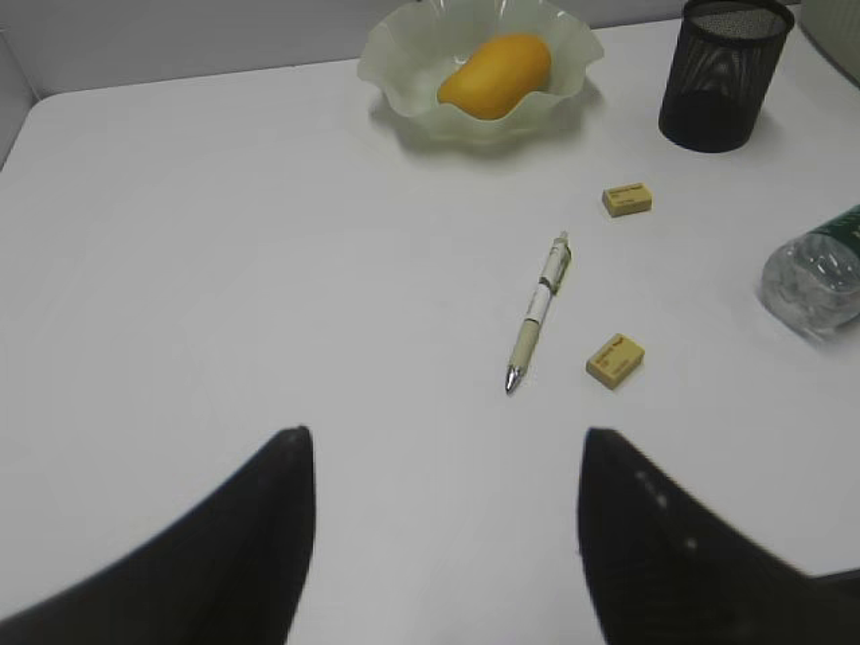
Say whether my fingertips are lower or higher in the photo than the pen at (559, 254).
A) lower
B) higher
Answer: A
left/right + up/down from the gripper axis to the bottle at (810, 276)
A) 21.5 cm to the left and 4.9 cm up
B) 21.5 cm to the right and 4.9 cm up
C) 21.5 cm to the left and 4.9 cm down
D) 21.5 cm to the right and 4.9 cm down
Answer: D
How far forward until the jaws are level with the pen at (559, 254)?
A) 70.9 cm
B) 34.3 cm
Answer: B
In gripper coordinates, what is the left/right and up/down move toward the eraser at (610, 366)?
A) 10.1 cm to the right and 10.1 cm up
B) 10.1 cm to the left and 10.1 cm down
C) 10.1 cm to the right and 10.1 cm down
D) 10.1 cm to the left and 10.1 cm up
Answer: C
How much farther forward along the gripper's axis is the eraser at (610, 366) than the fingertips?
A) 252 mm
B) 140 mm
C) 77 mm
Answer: A
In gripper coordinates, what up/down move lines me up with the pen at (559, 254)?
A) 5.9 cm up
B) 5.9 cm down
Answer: B
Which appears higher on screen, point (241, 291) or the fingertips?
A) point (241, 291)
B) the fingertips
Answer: A
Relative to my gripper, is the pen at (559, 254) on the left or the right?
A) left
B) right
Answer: B
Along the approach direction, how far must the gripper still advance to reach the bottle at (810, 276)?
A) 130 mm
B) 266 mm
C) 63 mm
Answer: B
